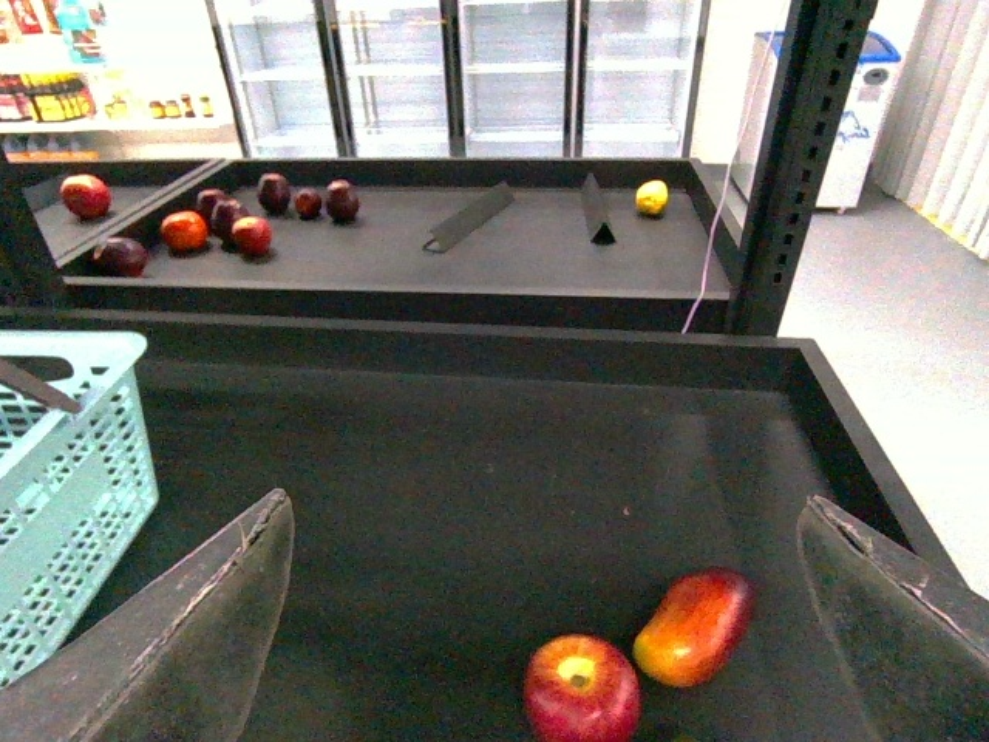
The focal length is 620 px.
Prompt: If the camera panned left, would the elongated orange-red fruit at (699,625)'s distance from the centre of the view grow?
Response: yes

Prompt: Suppose two grippers wait at opposite side edges of the image. Which one, right or left, has the longer reach to the elongated orange-red fruit at (699,625)?
Response: left

